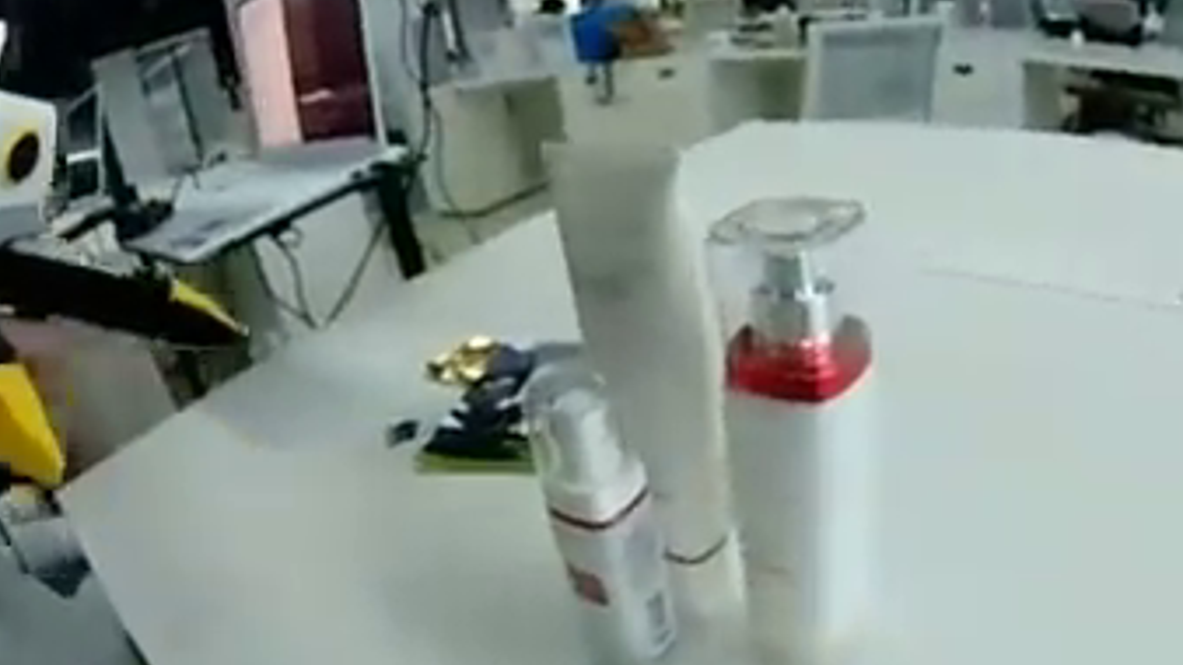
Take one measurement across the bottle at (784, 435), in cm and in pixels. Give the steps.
Real span ≈ 4.5 cm
Endpoints: (730, 439), (876, 429)
Span in pixels = sqrt((876 - 730)^2 + (439 - 429)^2) = 146 px
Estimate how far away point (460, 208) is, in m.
3.731
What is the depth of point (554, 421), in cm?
21.9
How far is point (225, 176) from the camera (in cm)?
88.4
